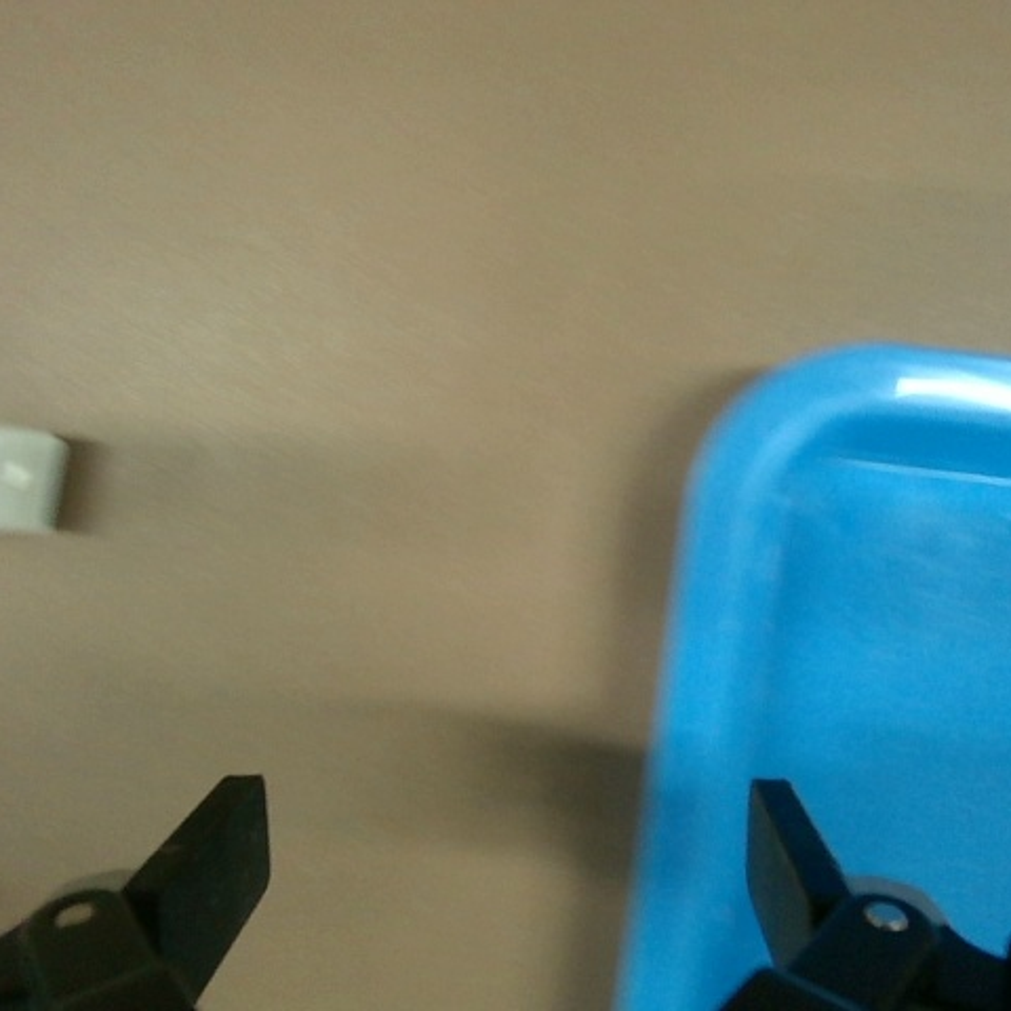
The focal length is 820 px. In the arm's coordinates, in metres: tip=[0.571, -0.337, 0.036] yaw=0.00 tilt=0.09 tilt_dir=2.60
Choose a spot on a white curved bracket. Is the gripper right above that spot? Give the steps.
White curved bracket: at (7, 472)
Where the gripper would land: (530, 753)
Gap right in the picture ≈ -0.122 m
Gap up in the picture ≈ 0.074 m
Picture right, in the arm's axes = (cos(yaw), sin(yaw)) = (cos(0.00), sin(0.00)) = (1.000, 0.000)
Picture up, in the arm's axes = (-sin(yaw), cos(yaw)) = (0.000, 1.000)
Move = gap right * picture right + gap up * picture up = -0.122 * (1.000, 0.000) + 0.074 * (0.000, 1.000) = (-0.122, 0.074) m
New position = tip + move = (0.571, -0.337) + (-0.122, 0.074) = (0.449, -0.263) m
Distance to move = sqrt((-0.122)^2 + 0.074^2) = 0.143 m
Lined up (within 0.02 m)? 0.143 >= 0.02, so no
